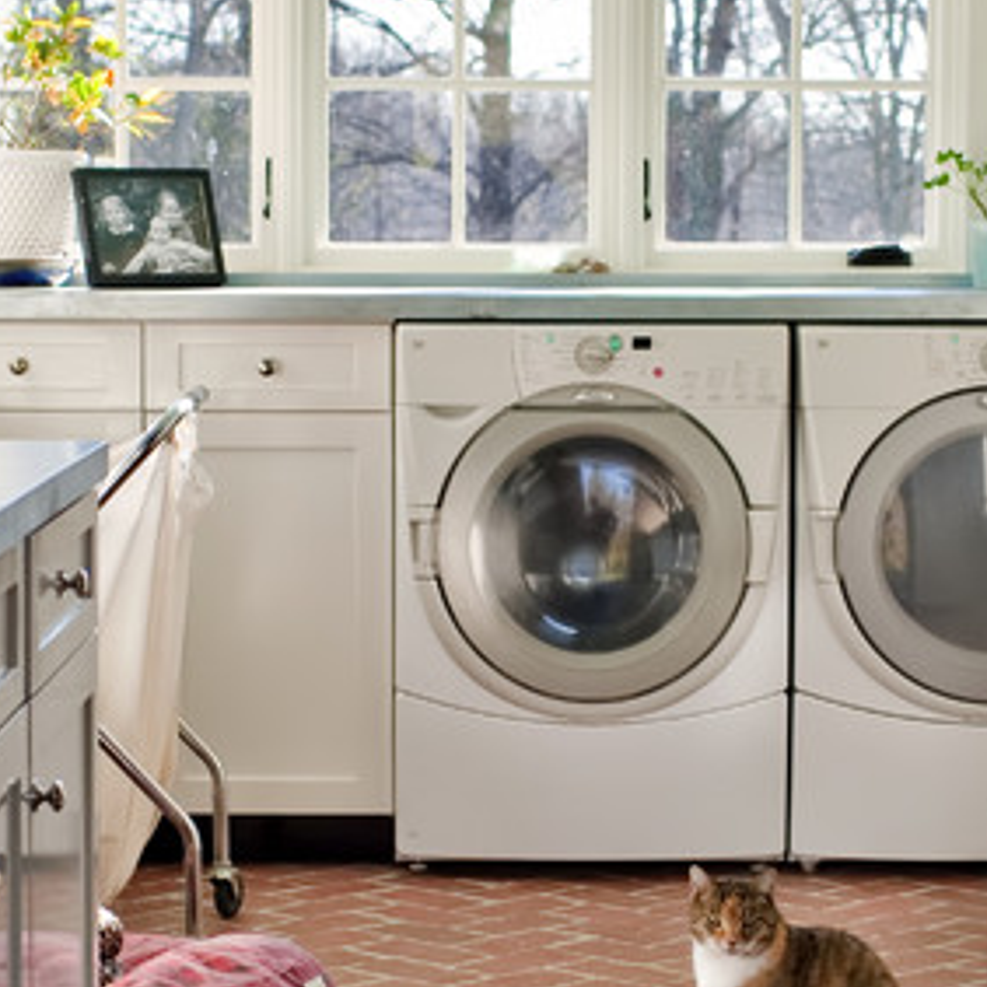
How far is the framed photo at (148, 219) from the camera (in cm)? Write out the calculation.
Endpoints: (76, 225), (218, 225)
Real span ≈ 28.1 cm
Span in pixels = 218 − 76 = 142 px
Focal length ≈ 3100 px
Depth = focal length × real span ÷ span in pixels = 3100 × 28.1 ÷ 142 = 613.5 cm
